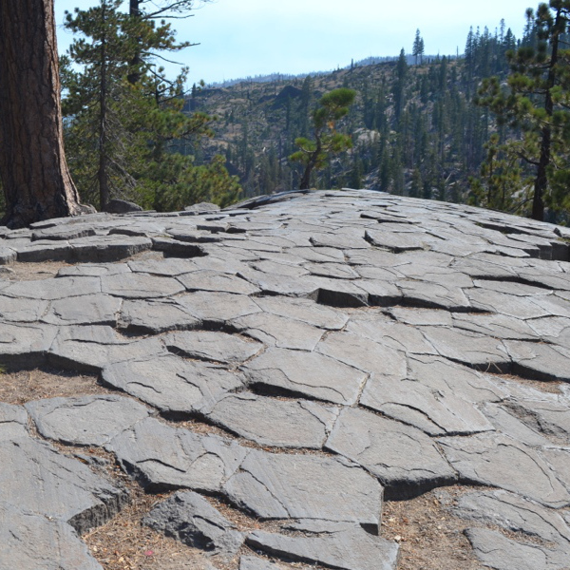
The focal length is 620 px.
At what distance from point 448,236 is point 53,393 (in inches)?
175

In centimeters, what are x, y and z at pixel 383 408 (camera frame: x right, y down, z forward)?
(41, 51, 255)

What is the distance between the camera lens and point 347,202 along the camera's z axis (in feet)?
26.3

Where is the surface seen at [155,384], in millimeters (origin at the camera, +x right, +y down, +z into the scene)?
(-537, 411, 2557)

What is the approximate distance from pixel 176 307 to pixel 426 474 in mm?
1755

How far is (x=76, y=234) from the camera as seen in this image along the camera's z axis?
4.97 metres

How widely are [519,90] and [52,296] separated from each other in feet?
40.6

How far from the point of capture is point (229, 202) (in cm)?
1614

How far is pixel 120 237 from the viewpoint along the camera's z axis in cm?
488

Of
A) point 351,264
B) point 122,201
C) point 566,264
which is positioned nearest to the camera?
point 351,264

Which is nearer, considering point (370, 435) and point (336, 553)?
point (336, 553)

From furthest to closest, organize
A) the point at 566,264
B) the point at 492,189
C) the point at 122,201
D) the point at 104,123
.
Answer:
1. the point at 492,189
2. the point at 104,123
3. the point at 122,201
4. the point at 566,264

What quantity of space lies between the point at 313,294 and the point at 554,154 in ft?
38.8

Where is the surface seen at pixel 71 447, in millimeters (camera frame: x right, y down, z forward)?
(-713, 545, 2066)

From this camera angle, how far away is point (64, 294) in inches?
138

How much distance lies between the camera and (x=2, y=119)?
6309 mm

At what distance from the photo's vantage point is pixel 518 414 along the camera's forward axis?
8.89 feet

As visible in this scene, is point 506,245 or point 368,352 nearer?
point 368,352

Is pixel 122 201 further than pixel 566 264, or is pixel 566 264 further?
pixel 122 201

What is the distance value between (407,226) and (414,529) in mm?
4613

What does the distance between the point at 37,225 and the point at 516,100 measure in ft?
34.8

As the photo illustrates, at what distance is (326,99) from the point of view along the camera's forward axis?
1077cm

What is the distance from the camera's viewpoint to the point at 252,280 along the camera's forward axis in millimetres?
3977
